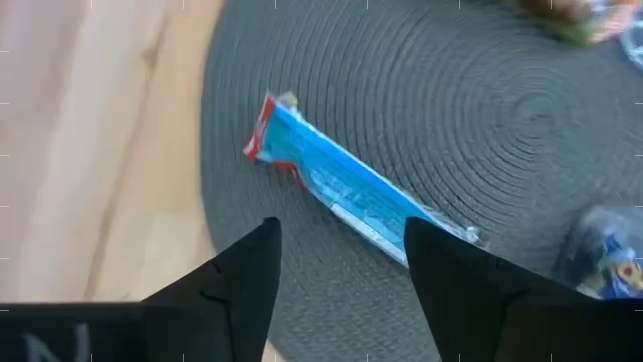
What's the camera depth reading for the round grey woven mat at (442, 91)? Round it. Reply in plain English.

Roughly 18 centimetres.

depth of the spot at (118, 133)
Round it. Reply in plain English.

It's roughly 18 centimetres from the lens.

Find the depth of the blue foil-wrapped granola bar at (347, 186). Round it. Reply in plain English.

The camera is 17 centimetres from the blue foil-wrapped granola bar at (347, 186).

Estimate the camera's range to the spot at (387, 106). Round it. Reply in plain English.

The depth is 18 centimetres.

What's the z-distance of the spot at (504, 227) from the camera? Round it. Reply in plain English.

Maybe 18 centimetres.

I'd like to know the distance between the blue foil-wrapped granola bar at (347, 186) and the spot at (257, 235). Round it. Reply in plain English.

8 centimetres

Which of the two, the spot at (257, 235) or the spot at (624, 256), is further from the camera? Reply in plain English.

I think the spot at (624, 256).

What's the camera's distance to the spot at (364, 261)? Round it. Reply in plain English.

It's 17 centimetres away.

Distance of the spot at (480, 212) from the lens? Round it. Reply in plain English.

Somewhere near 18 centimetres.

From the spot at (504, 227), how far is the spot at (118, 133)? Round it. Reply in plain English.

Estimated: 22 centimetres.

